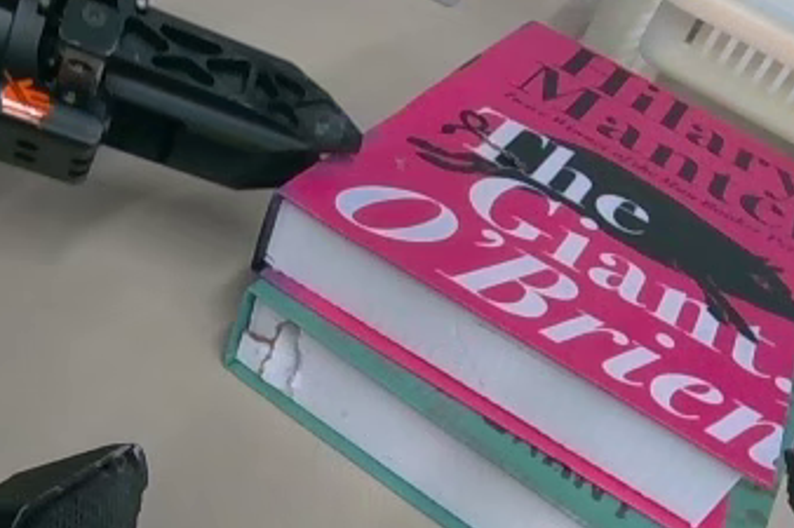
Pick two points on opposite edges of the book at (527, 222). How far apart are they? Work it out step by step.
Physical size ≈ 15.2 cm
Edges: (373, 132), (790, 378)
Size in the image = √((790 - 373)² + (378 - 132)²) = 484 px
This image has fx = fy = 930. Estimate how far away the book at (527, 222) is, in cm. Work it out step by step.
Distance from the camera = focal length × physical size / size in the image = 930 × 15.2 / 484 = 29.2 cm
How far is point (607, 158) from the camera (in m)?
0.344
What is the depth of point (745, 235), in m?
0.340
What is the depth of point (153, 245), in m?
0.323
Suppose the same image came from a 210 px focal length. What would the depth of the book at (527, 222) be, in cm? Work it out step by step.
Distance from the camera = focal length × physical size / size in the image = 210 × 15.2 / 484 = 6.6 cm
